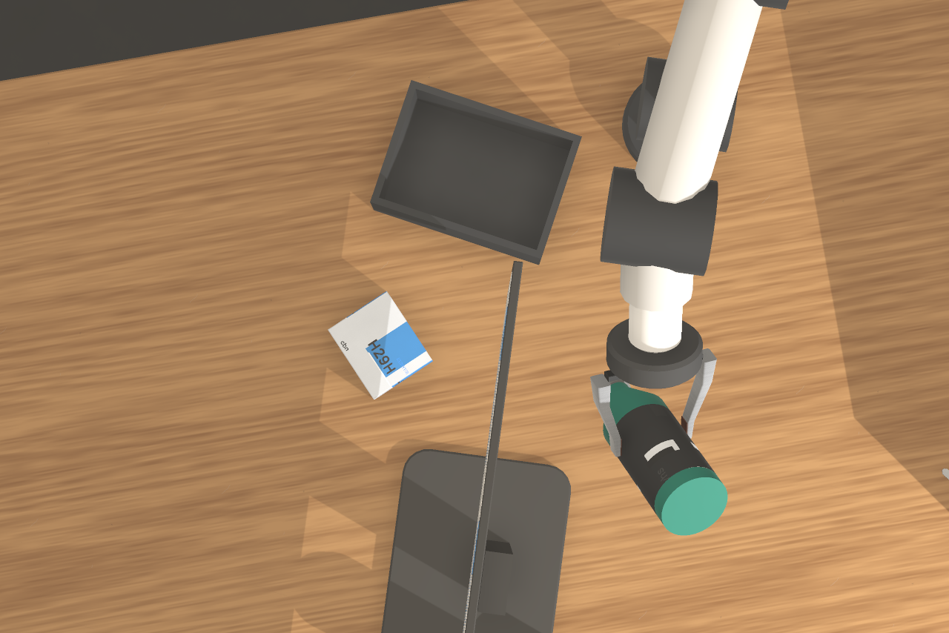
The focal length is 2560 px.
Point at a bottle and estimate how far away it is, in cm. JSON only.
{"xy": [665, 462], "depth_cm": 218.6}
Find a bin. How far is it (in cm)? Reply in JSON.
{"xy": [474, 172], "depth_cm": 258.9}
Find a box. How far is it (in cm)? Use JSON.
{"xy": [380, 345], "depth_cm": 255.7}
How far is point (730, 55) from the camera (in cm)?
204.0
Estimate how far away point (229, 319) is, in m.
2.585
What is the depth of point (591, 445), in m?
2.578
